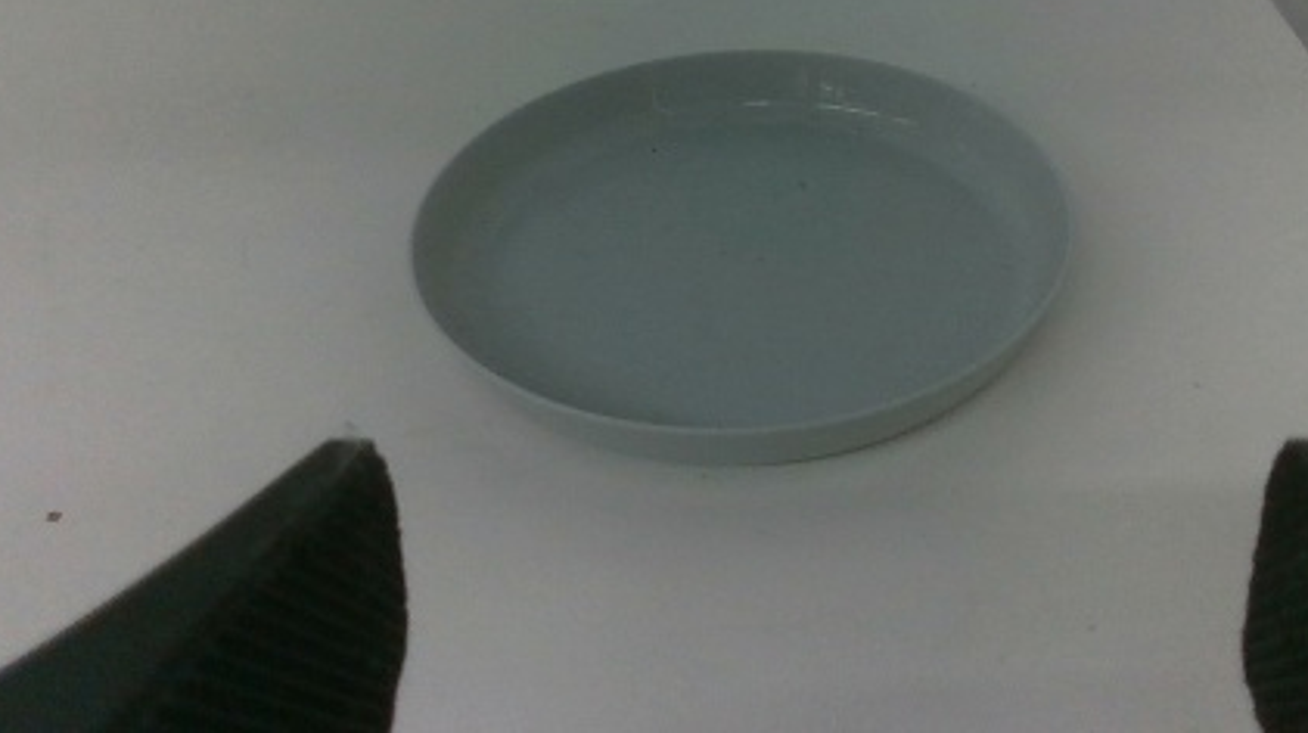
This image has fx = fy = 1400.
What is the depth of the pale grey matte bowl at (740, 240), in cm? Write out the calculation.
Physical size: about 17.8 cm
Edges: (414, 257), (1064, 257)
Apparent size = 1064 - 414 = 650 px
Depth = focal length * physical size / apparent size = 1400 * 17.8 / 650 = 38.3 cm
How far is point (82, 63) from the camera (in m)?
0.520
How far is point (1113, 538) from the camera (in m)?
0.319
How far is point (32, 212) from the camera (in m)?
0.438
